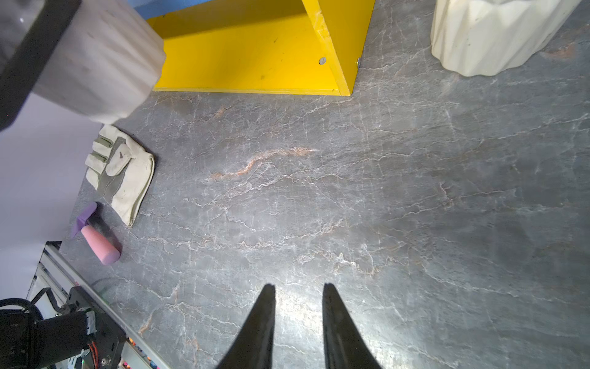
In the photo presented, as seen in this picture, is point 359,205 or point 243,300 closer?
point 359,205

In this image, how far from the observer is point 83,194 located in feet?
1.555

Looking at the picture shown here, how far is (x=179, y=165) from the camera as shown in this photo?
34.6cm

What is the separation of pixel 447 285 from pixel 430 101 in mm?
156

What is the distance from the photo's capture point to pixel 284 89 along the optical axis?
0.272m

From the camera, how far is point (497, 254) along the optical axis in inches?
6.34

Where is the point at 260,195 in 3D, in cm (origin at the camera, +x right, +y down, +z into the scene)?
(-4.5, 1.9, 26.6)

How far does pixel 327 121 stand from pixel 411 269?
166mm

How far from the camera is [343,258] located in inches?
8.19

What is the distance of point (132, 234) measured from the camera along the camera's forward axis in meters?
0.365

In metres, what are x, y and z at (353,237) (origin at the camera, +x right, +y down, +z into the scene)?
(0.058, 0.054, 0.208)

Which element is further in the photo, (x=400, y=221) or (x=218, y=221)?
(x=218, y=221)

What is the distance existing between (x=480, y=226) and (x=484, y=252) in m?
0.019

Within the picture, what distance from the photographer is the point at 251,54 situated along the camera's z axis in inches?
12.15

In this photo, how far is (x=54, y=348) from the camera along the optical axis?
304mm

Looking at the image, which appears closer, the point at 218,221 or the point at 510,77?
the point at 510,77

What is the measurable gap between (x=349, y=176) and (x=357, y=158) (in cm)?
2.0
